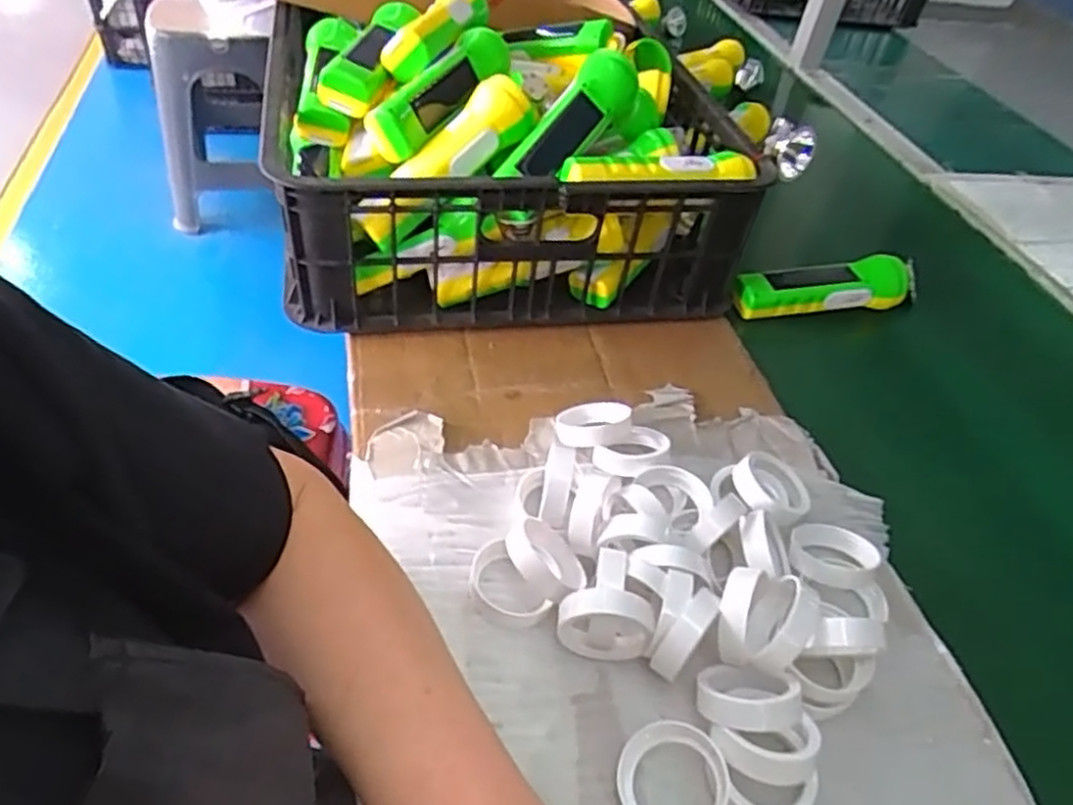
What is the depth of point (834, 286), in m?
0.599
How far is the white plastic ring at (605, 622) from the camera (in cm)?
40.5
